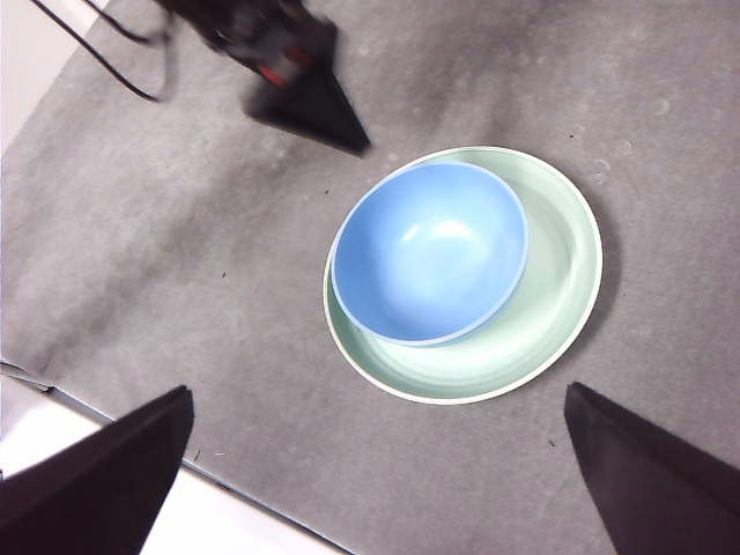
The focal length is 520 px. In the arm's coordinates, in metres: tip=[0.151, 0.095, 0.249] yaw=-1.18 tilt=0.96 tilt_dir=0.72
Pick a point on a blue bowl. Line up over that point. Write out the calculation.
Blue bowl: at (428, 249)
Going straight down, the gripper lands at: (543, 507)
Offset right in the picture ~ -0.059 m
Offset up in the picture ~ 0.187 m
Picture right, in the arm's axes = (cos(yaw), sin(yaw)) = (cos(-1.18), sin(-1.18)) = (0.381, -0.925)
Picture up, in the arm's axes = (-sin(yaw), cos(yaw)) = (0.925, 0.381)
Move = offset right * picture right + offset up * picture up = -0.059 * (0.381, -0.925) + 0.187 * (0.925, 0.381) = (0.150, 0.126) m
Goal = tip + move = (0.151, 0.095) + (0.150, 0.126) = (0.301, 0.221) m
Length of the move = sqrt(0.150**2 + 0.126**2) = 0.196 m
Lined up before moving (within 0.02 m)? 0.196 >= 0.02, so no
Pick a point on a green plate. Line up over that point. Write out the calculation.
Green plate: at (556, 288)
Going straight down, the gripper lands at: (543, 507)
Offset right in the picture ~ 0.030 m
Offset up in the picture ~ 0.136 m
Picture right, in the arm's axes = (cos(yaw), sin(yaw)) = (cos(-1.18), sin(-1.18)) = (0.381, -0.925)
Picture up, in the arm's axes = (-sin(yaw), cos(yaw)) = (0.925, 0.381)
Move = offset right * picture right + offset up * picture up = 0.030 * (0.381, -0.925) + 0.136 * (0.925, 0.381) = (0.137, 0.024) m
Goal = tip + move = (0.151, 0.095) + (0.137, 0.024) = (0.288, 0.119) m
Length of the move = sqrt(0.137**2 + 0.024**2) = 0.139 m
Lined up before moving (within 0.02 m)? 0.139 >= 0.02, so no
